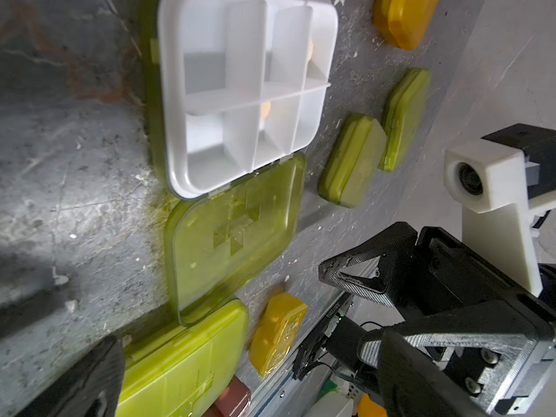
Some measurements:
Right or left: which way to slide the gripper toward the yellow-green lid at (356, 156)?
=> Right.
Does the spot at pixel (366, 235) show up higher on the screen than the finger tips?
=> Yes.
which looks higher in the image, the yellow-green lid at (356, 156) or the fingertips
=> The yellow-green lid at (356, 156).
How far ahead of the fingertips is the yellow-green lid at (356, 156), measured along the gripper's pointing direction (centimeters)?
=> 14.2 cm.
